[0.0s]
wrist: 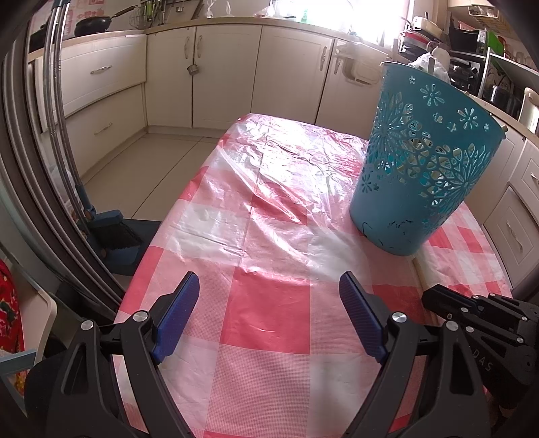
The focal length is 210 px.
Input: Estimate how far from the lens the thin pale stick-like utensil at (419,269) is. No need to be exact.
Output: 16 cm
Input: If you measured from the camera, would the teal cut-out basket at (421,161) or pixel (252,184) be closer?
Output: the teal cut-out basket at (421,161)
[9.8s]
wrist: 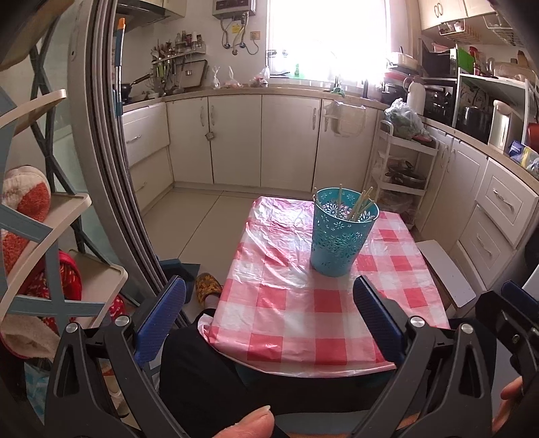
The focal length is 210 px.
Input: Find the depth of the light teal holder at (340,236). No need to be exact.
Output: 35 cm
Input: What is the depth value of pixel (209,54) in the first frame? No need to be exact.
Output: 83 cm
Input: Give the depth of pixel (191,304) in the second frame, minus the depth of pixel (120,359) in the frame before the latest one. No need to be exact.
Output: 72 cm
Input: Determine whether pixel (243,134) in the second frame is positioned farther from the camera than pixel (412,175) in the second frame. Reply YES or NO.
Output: YES
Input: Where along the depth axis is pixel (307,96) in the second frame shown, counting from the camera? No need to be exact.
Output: 109 cm
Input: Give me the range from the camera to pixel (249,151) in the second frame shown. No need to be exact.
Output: 135 cm
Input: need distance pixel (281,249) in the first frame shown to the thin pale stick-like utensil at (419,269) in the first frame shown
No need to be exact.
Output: 14 cm
